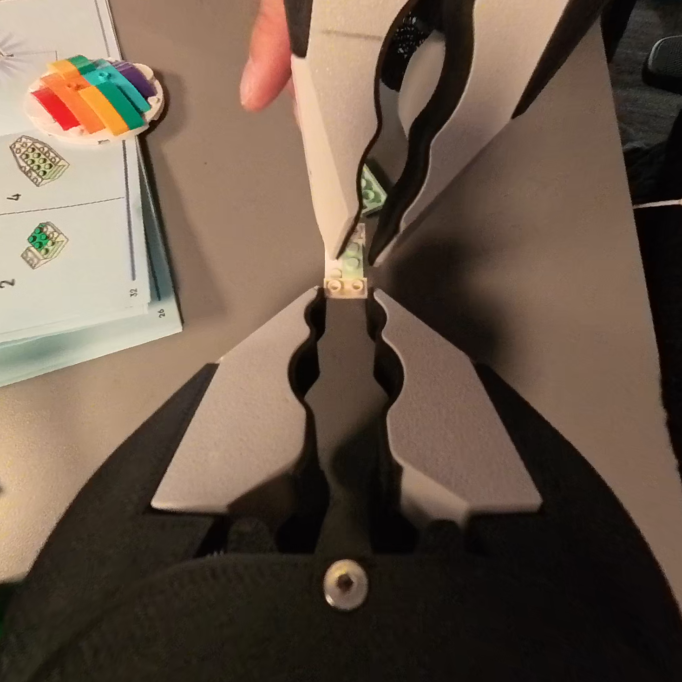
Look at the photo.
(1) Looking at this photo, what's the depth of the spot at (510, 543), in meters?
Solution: Approximately 0.059 m.
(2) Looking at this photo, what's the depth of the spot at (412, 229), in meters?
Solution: Approximately 0.173 m.
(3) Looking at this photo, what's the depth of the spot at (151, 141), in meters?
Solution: Approximately 0.194 m.
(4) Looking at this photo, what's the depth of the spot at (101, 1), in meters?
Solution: Approximately 0.228 m.
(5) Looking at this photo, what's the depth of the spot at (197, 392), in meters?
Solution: Approximately 0.087 m.
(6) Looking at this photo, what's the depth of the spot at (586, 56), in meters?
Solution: Approximately 0.211 m.
